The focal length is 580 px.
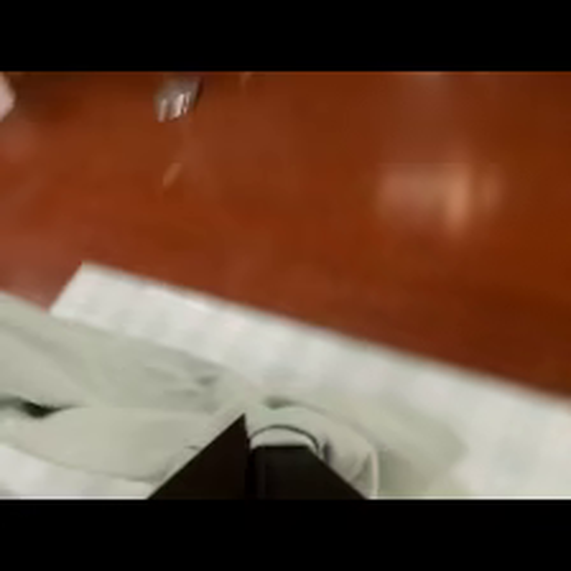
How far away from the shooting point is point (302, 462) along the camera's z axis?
15.2 centimetres

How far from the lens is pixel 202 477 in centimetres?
14.1

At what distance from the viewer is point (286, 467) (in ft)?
0.49
